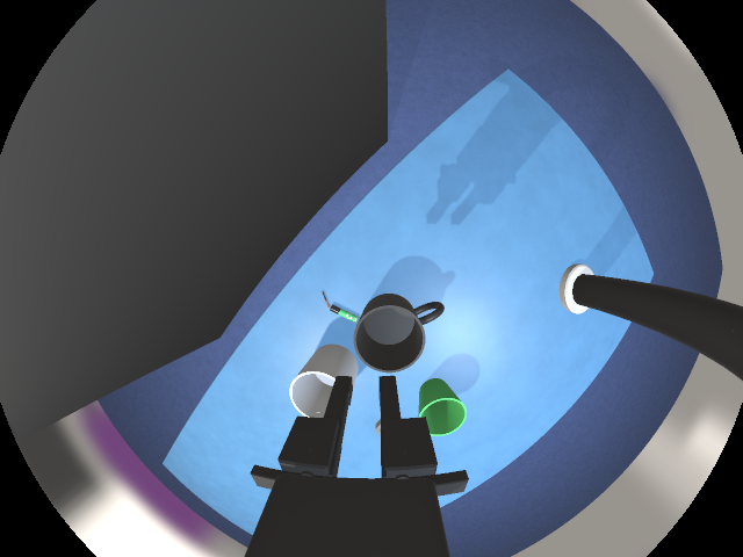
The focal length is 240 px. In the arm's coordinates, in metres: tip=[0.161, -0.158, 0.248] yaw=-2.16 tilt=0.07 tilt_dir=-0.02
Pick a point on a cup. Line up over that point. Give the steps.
Cup: at (441, 411)
Spot straight below the gripper: (377, 313)
Gap right in the image ≈ 0.102 m
Gap up in the image ≈ -0.162 m
Image right, in the arm's axes = (cos(yaw), sin(yaw)) = (cos(-2.16), sin(-2.16)) = (-0.556, -0.831)
Image up, in the arm's axes = (-sin(yaw), cos(yaw)) = (0.831, -0.556)
Move = gap right × image right + gap up × image up = 0.102 × (-0.556, -0.831) + (-0.162) × (0.831, -0.556) = (-0.191, 0.005) m
New position = tip + move = (0.161, -0.158) + (-0.191, 0.005) = (-0.030, -0.153) m
Length of the move = √((-0.191)² + 0.005²) = 0.191 m
Lined up before moving (within 0.02 m)? 0.191 ≥ 0.02, so no
